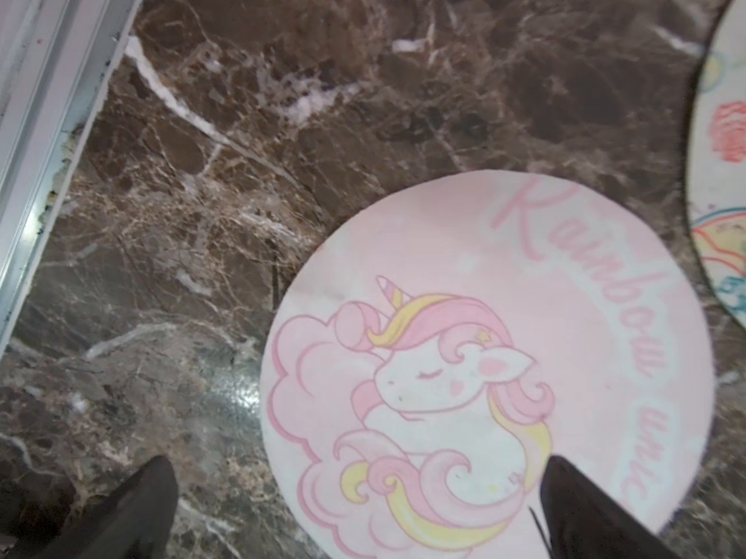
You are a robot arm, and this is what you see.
**Question:** Along the gripper's axis, how far is the pink coaster at (489, 331) ahead of the jaws (millimeters)? Roughly is fine.
**Answer:** 57

**Question:** Is the gripper to the left of the pink coaster at (489, 331) in the image?
**Answer:** Yep.

